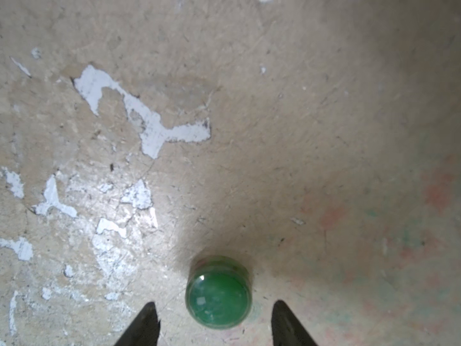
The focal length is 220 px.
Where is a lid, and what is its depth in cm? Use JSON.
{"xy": [218, 292], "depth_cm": 10.2}
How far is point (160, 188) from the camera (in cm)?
10.4
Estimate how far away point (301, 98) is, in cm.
9.1
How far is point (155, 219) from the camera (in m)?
0.109
